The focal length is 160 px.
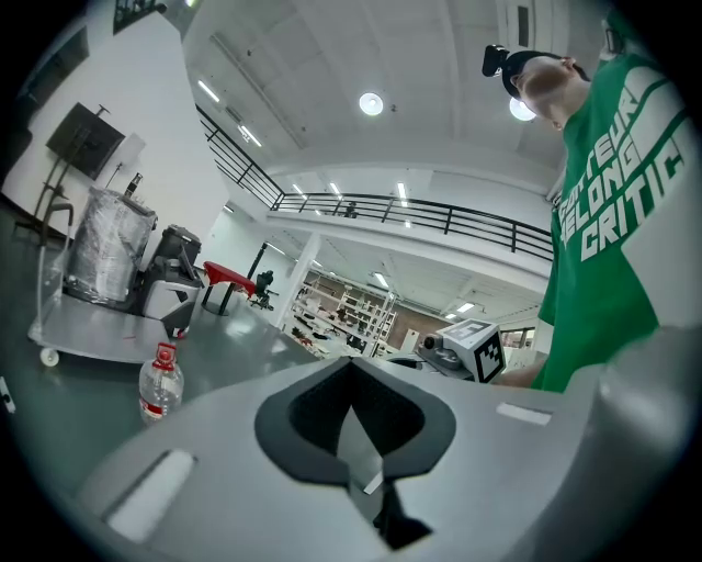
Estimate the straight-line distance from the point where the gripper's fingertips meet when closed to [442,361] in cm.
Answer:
13.5

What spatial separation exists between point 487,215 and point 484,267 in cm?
123.5

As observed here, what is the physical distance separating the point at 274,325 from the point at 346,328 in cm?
170.3

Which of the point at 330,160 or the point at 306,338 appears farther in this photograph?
the point at 330,160

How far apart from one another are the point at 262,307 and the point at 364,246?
4445 millimetres

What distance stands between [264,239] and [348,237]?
180.29 inches

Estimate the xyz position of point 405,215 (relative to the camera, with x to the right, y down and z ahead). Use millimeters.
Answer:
(1246, -1505, 3539)

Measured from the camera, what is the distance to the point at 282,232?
230.89 inches

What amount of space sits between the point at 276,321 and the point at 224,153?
15.060 feet

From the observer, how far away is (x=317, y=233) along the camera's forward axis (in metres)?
3.756

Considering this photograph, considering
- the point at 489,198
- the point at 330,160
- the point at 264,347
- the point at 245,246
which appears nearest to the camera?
the point at 264,347

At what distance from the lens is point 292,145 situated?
528.9cm

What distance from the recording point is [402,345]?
6481 millimetres

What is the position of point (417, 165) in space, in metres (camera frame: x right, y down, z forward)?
(1.695, -2.967, 3.544)

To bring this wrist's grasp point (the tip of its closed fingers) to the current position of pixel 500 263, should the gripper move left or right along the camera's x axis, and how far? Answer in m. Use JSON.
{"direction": "right", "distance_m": 2.542}

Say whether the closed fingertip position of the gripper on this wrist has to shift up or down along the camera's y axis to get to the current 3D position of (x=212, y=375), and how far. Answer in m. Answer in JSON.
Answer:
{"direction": "down", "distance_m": 0.839}

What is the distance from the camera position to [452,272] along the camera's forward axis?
3.311 metres

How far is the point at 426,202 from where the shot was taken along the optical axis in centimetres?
318.3

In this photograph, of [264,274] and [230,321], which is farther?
[264,274]

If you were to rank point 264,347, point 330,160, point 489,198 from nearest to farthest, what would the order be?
point 264,347 < point 489,198 < point 330,160

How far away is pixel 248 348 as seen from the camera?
2.066 metres

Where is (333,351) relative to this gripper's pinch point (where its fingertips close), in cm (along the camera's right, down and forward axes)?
(-38.9, 154.0, 343.6)

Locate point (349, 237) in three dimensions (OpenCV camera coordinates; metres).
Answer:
(-0.033, -0.936, 3.465)

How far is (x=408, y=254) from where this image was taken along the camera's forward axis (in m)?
2.948

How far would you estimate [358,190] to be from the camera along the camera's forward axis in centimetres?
648.6

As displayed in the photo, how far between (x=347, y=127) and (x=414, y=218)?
12.543ft

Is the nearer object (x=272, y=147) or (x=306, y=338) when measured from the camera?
(x=306, y=338)
